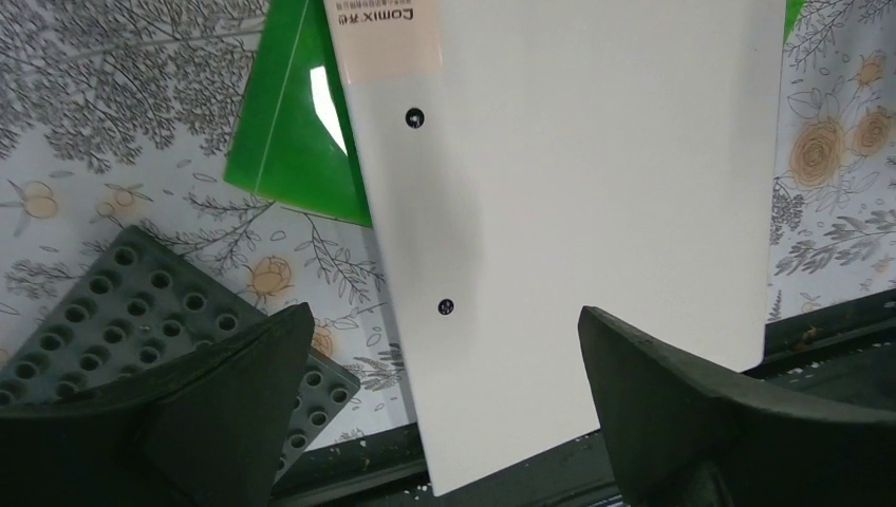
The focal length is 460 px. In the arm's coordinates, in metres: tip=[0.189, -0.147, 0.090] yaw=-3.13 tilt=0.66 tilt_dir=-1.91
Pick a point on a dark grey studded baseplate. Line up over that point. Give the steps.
Dark grey studded baseplate: at (147, 308)
Spot straight below the gripper: (411, 268)
Gap right in the image ≈ -0.112 m
Gap up in the image ≈ -0.015 m
Image right, in the arm's axes = (cos(yaw), sin(yaw)) = (cos(-3.13), sin(-3.13)) = (-1.000, -0.012)
Image up, in the arm's axes = (-sin(yaw), cos(yaw)) = (0.012, -1.000)
Move = gap right * image right + gap up * image up = -0.112 * (-1.000, -0.012) + (-0.015) * (0.012, -1.000) = (0.112, 0.016) m
Target = tip + move = (0.189, -0.147) + (0.112, 0.016) = (0.301, -0.131) m
Length of the move = sqrt(0.112^2 + 0.016^2) = 0.113 m
Lined up already (within 0.02 m)? 0.113 >= 0.02, so no
